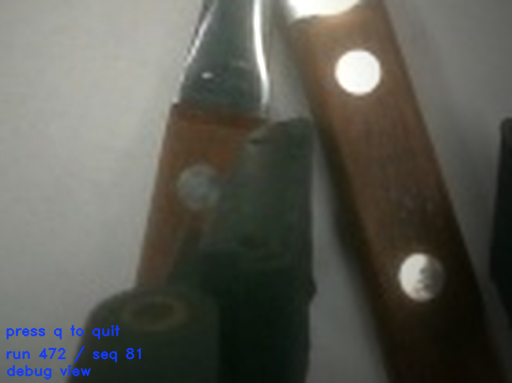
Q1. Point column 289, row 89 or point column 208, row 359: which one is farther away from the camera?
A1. point column 289, row 89

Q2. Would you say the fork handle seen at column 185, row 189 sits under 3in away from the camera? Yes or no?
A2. No

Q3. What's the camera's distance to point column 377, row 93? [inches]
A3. 4.1

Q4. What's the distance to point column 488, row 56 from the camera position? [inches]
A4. 4.4

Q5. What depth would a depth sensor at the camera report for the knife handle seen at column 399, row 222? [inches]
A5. 4.0

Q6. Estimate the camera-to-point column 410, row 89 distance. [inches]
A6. 4.1

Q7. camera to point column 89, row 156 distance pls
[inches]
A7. 4.7

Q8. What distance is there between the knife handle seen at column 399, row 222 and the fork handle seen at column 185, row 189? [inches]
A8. 1.1

